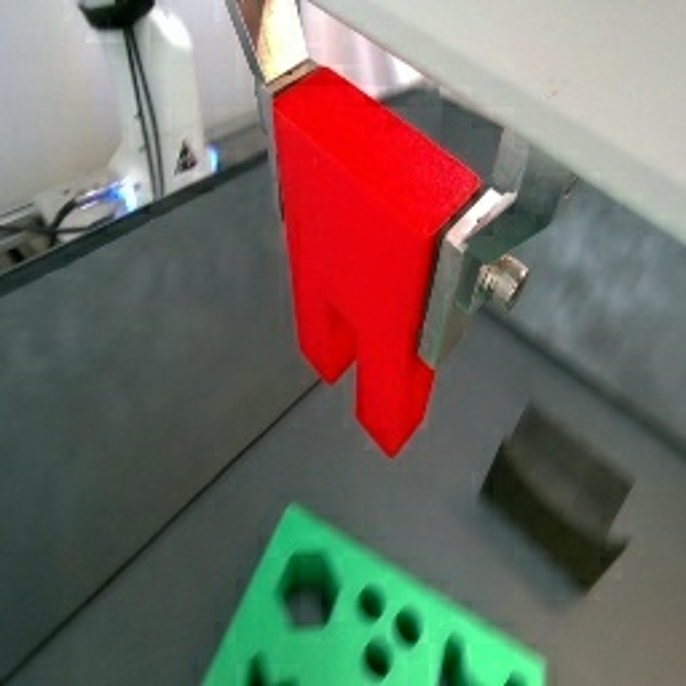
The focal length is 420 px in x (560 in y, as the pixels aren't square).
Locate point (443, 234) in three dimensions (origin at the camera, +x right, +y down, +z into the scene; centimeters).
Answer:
(2.8, -2.2, 10.8)

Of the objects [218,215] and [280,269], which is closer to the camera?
[218,215]

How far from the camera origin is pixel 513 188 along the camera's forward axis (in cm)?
9.5

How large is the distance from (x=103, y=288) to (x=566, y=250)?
0.585 metres

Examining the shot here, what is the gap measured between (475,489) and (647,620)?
17.5cm

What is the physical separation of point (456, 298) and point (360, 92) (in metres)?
0.060

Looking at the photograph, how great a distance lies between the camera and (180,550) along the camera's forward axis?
40.4cm

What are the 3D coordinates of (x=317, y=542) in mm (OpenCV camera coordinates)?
(-15, 129, 366)

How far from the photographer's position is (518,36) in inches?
2.60

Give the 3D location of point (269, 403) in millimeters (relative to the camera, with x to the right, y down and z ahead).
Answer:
(-76, 50, 486)

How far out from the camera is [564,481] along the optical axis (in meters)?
0.467

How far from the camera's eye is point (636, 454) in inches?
19.89

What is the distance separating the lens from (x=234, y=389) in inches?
18.17

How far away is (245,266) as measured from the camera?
47.7cm

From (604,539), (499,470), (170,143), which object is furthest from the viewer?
(170,143)

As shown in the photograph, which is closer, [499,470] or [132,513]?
[132,513]

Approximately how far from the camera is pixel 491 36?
2.72 inches

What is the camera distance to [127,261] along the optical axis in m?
0.405

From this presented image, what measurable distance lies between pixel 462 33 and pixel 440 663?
0.338 metres

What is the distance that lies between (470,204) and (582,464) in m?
0.444

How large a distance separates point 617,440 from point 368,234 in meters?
0.532

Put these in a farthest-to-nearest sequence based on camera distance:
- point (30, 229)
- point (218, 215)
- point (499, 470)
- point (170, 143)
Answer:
point (30, 229)
point (170, 143)
point (218, 215)
point (499, 470)

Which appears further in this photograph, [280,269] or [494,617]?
[280,269]
